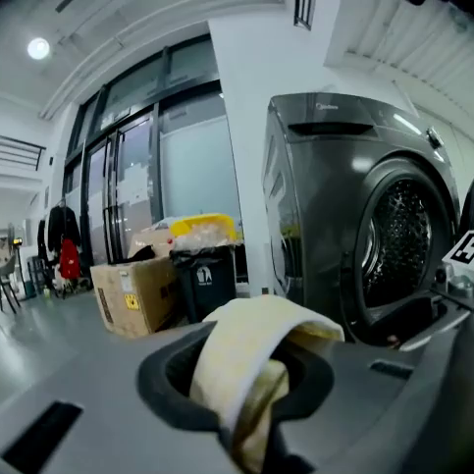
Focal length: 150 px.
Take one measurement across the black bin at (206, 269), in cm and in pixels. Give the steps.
True size ≈ 32.6 cm
Opposite edges: (182, 287), (234, 272)
Size in pixels = √((234 − 182)² + (287 − 272)²) = 54 px
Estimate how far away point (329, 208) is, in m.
0.22
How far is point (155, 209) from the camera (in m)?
1.54
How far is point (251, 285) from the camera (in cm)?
114.1
